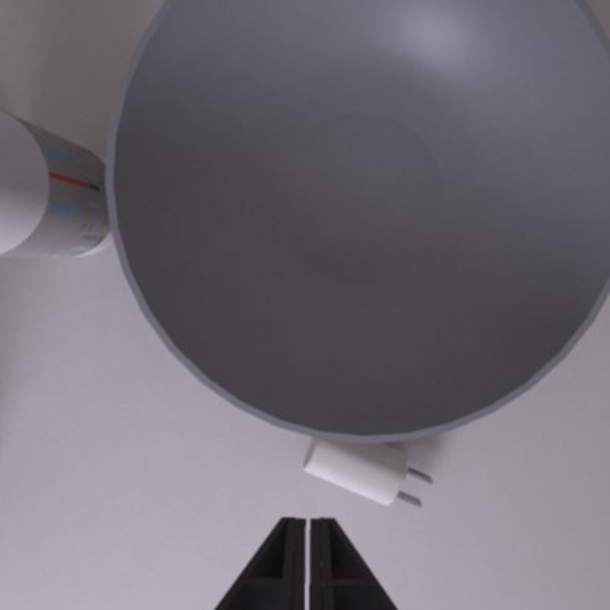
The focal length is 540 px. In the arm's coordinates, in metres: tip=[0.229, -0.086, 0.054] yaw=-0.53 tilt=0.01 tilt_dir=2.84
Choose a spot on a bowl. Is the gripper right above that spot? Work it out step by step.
Bowl: at (372, 202)
Going straight down, the gripper lands at: (311, 423)
Gap right in the picture: about 0.027 m
Gap up in the picture: about 0.090 m
Picture right, in the arm's axes = (cos(yaw), sin(yaw)) = (cos(-0.53), sin(-0.53)) = (0.863, -0.506)
Picture up, in the arm's axes = (-sin(yaw), cos(yaw)) = (0.506, 0.863)
Move = gap right * picture right + gap up * picture up = 0.027 * (0.863, -0.506) + 0.090 * (0.506, 0.863) = (0.069, 0.064) m
Target = tip + move = (0.229, -0.086) + (0.069, 0.064) = (0.298, -0.022) m
Length of the move = sqrt(0.069^2 + 0.064^2) = 0.094 m
Lined up (within 0.02 m)? 0.094 >= 0.02, so no
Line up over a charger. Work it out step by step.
Charger: at (363, 469)
Going straight down, the gripper lands at: (311, 423)
Gap right in the picture: about 0.024 m
Gap up in the picture: about -0.032 m
Picture right, in the arm's axes = (cos(yaw), sin(yaw)) = (cos(-0.53), sin(-0.53)) = (0.863, -0.506)
Picture up, in the arm's axes = (-sin(yaw), cos(yaw)) = (0.506, 0.863)
Move = gap right * picture right + gap up * picture up = 0.024 * (0.863, -0.506) + (-0.032) * (0.506, 0.863) = (0.005, -0.040) m
Target = tip + move = (0.229, -0.086) + (0.005, -0.040) = (0.234, -0.126) m
Length of the move = sqrt(0.005^2 + (-0.040)^2) = 0.040 m
Lined up before the move (within 0.02 m)? 0.040 >= 0.02, so no
